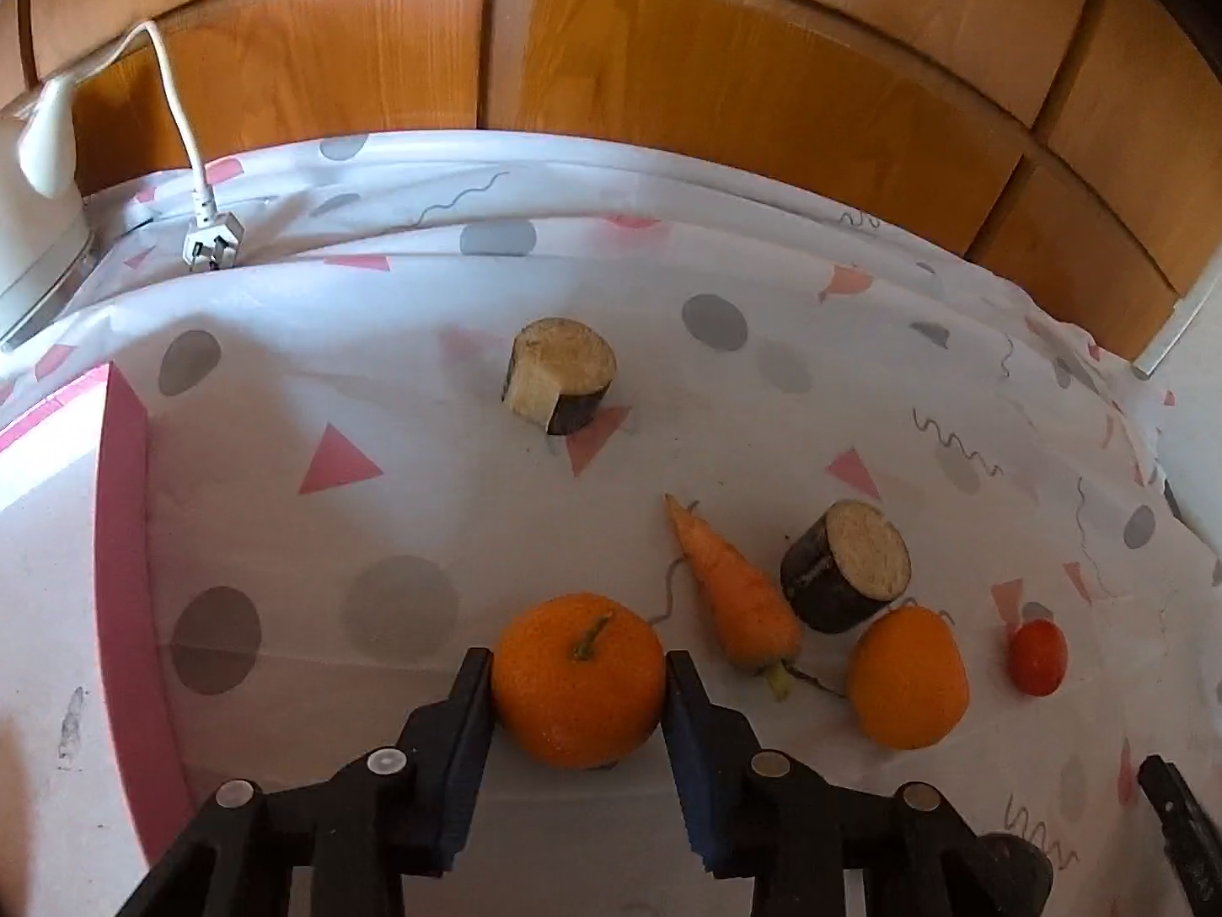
(1) What's the range from the camera to the carrot?
a. 3.7 in
b. 5.3 in
Solution: b.
(2) Hey, how wide's the carrot? I need it in inches.
Solution: 0.8 in
